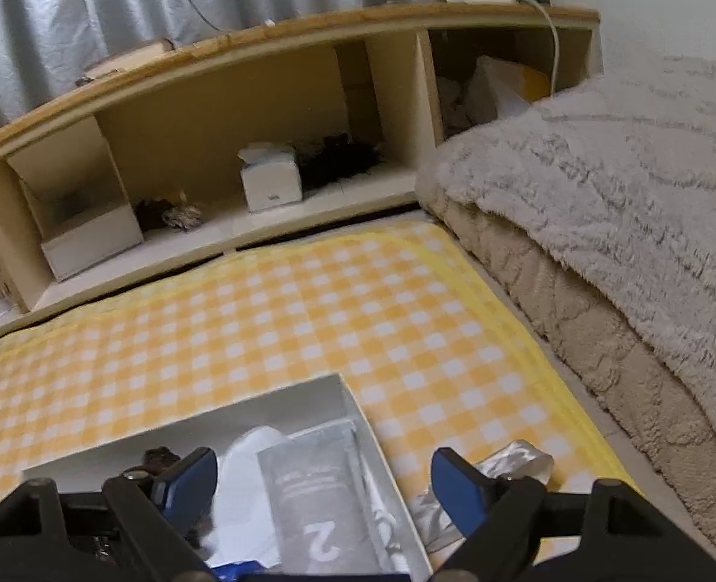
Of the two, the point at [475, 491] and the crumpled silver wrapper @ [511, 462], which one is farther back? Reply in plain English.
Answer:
Looks like the crumpled silver wrapper @ [511, 462].
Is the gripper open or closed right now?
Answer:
Open
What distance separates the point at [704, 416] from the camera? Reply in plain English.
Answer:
24 cm.
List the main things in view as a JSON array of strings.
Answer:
["gripper fingers", "white open box", "translucent packet with a 2 on it", "crumpled silver wrapper", "yellow and white checked mat", "wooden shelf unit", "small white box", "fluffy beige blanket", "grey curtain"]
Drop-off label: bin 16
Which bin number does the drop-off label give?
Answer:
The label says bin 16.
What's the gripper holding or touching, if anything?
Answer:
Not holding anything
